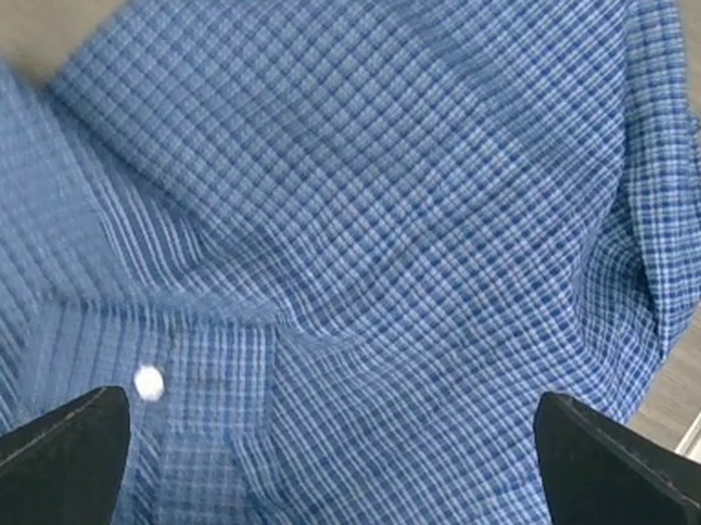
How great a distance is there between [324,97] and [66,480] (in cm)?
26.6

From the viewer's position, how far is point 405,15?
351mm

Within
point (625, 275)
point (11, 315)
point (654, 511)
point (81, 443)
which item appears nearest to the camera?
point (654, 511)

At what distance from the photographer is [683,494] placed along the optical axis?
8.6cm

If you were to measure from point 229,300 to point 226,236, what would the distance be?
3.2cm

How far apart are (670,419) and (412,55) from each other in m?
0.25

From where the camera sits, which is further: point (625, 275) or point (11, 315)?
point (625, 275)

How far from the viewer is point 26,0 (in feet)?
1.05

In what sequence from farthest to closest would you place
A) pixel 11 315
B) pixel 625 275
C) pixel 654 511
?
pixel 625 275
pixel 11 315
pixel 654 511

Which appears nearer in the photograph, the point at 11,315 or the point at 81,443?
the point at 81,443

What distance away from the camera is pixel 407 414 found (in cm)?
35.2

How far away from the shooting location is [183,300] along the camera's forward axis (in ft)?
1.15

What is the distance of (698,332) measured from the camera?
1.311 ft

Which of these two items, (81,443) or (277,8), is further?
(277,8)

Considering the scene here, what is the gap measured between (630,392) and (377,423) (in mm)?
133

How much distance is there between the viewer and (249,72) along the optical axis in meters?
0.34

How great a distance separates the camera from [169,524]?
1.159 feet

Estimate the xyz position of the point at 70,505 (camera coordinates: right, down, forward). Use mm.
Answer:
(-45, 39, 112)

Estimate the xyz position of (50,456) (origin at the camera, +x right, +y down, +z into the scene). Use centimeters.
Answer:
(-4.5, 2.9, 10.6)

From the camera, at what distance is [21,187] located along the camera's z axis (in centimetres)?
33.0

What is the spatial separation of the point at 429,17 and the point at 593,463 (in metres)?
0.28

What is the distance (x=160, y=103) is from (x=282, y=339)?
12.7 centimetres

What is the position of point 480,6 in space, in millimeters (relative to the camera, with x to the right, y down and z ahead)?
(63, -124, 357)
